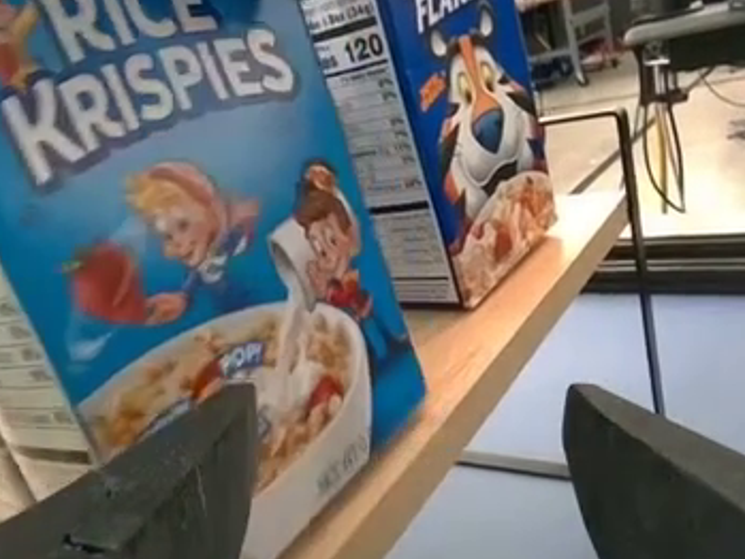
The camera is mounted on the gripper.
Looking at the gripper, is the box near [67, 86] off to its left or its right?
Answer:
left
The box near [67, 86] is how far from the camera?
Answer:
The box near [67, 86] sits about 9.6 centimetres away.
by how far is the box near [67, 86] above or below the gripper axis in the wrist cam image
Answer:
The box near [67, 86] is 5.0 centimetres up.
